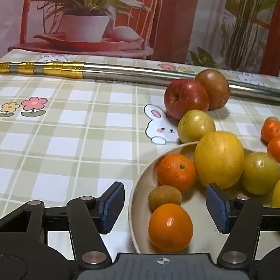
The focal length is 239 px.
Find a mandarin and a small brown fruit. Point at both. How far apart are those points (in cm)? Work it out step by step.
Mandarin: at (177, 171), depth ~ 21.7 cm
Small brown fruit: at (165, 196), depth ~ 20.0 cm
Gap across the image ~ 2.2 cm
Depth gap = 21.7 - 20.0 = 1.7 cm
Total distance = sqrt(gap across the image**2 + depth gap**2) = sqrt(2.2**2 + 1.7**2) = 2.8 cm
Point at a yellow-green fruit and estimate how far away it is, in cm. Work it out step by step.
Pixel: (195, 126)
Opposite edges: (178, 135), (209, 116)
Apparent size = sqrt((209 - 178)**2 + (135 - 116)**2) = 36 px
True size ~ 4.6 cm
Depth = focal length * true size / apparent size = 239 * 4.6 / 36 = 30.5 cm
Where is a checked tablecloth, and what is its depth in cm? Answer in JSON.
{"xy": [40, 145], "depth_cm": 25.7}
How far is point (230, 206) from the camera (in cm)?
10.3
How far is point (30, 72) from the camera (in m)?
0.391
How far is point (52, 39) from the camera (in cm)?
62.7
